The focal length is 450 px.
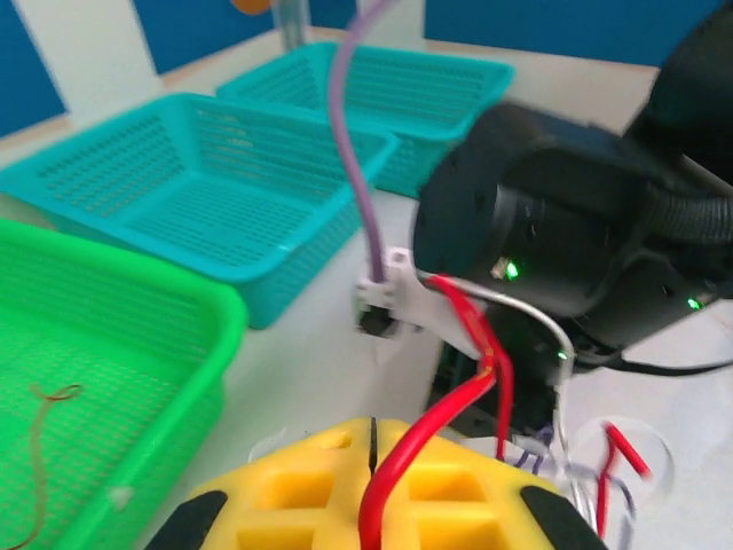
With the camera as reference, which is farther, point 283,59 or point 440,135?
point 283,59

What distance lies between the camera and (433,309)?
222 millimetres

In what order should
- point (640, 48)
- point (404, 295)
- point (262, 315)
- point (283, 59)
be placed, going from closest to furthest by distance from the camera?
point (404, 295) < point (262, 315) < point (640, 48) < point (283, 59)

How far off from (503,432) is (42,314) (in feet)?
1.395

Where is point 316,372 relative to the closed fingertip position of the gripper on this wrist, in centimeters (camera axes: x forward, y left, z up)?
(28.5, 4.4, -4.8)

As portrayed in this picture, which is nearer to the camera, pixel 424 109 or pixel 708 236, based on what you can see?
pixel 708 236

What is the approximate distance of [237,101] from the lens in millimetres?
563

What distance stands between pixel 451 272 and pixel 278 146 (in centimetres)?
44.4

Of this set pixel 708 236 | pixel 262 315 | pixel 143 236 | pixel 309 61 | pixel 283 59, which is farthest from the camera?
pixel 309 61

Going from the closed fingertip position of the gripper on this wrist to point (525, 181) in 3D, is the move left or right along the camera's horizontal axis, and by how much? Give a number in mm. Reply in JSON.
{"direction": "right", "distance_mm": 47}

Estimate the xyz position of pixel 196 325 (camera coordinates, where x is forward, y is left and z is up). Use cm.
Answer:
(34.4, 13.1, -3.9)

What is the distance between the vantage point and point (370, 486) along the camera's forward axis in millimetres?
62

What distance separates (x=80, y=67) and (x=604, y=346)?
23.02 inches

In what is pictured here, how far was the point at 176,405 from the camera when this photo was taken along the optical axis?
0.818ft

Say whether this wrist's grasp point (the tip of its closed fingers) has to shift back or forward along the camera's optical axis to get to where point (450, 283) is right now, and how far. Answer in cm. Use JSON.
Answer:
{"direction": "forward", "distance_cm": 6.3}

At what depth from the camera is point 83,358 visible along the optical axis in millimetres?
392

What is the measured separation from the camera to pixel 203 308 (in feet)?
1.078

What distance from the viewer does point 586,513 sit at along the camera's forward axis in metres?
0.288

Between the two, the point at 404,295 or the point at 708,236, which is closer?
the point at 708,236

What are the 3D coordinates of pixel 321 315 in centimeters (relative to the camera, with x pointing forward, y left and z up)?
(42.6, 4.3, -3.9)

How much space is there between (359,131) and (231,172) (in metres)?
0.213

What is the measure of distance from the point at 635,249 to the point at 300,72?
2.230ft

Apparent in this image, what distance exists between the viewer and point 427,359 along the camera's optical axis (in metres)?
0.384

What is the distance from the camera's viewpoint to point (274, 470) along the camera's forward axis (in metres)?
0.070

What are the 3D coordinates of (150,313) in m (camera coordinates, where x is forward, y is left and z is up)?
(0.360, 0.174, -0.031)

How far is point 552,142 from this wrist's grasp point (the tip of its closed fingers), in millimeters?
99

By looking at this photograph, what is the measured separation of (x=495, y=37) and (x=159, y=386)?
59.9 cm
